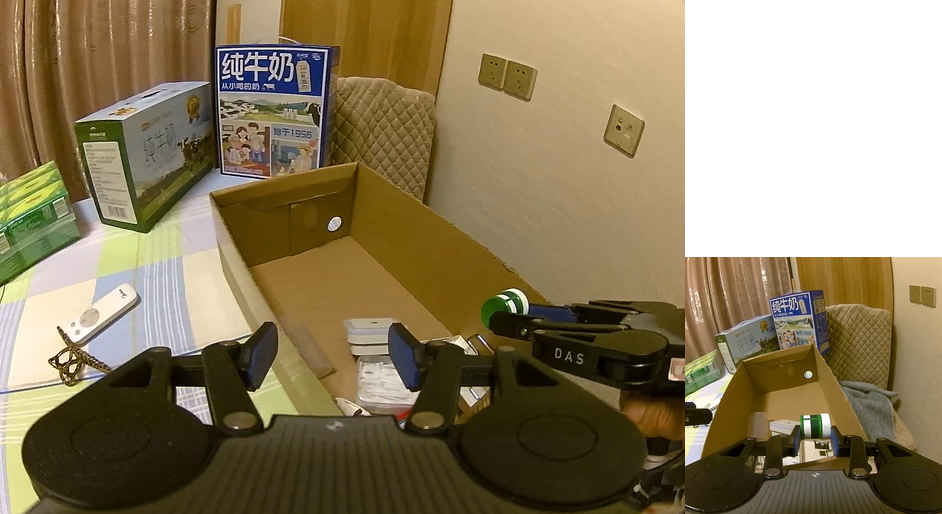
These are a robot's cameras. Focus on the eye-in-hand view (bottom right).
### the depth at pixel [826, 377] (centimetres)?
30.6

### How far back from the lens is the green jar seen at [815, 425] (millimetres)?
142

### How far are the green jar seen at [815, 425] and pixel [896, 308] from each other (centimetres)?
82.9

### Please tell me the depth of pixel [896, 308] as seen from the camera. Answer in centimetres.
64.7

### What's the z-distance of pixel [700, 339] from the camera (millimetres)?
1293

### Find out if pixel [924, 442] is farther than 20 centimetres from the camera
Yes

